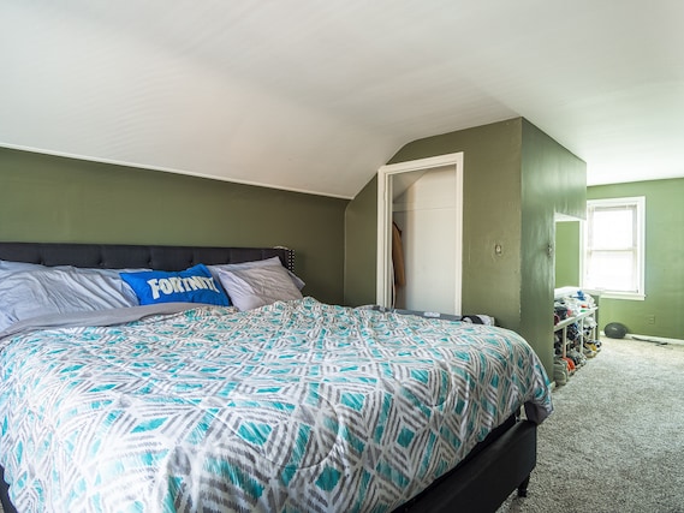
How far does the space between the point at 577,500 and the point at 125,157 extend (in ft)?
10.8

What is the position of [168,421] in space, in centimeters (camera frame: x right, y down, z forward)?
(-38, 36, 86)

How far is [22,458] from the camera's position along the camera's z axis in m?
1.16

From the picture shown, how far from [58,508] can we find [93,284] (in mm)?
1706

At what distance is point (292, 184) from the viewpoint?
3.66m

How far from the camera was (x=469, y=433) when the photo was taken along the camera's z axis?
4.55 ft

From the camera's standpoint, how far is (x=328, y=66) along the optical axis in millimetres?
2202

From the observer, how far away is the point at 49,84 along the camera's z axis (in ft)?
6.66

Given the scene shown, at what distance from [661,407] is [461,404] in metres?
2.74

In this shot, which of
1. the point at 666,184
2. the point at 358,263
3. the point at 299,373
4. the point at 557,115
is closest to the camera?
the point at 299,373

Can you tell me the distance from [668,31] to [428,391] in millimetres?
2038

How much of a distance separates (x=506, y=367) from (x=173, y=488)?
1.39 m

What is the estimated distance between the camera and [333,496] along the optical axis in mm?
906

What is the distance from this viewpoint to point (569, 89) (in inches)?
97.6

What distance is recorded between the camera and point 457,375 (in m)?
1.39

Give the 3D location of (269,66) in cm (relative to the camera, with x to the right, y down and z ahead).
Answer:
(-41, -107, 220)

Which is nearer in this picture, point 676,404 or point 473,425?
point 473,425

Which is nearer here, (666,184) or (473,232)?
(473,232)

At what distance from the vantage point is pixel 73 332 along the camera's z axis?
177 centimetres

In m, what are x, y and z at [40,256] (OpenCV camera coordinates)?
(-1.79, 0.00, 2.32)

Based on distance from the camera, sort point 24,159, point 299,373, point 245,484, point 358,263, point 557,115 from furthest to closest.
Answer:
1. point 358,263
2. point 557,115
3. point 24,159
4. point 299,373
5. point 245,484

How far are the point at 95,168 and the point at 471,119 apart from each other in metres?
2.74

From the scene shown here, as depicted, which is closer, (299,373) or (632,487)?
(299,373)
